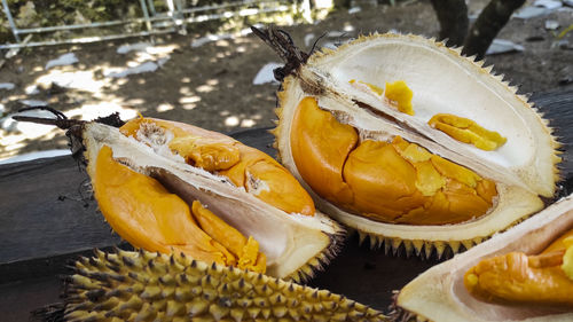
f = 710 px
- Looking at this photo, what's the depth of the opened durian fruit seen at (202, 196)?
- approx. 36.0 centimetres
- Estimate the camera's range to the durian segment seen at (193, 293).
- approx. 30.6 centimetres
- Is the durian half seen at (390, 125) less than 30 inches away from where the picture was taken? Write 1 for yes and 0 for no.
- 1
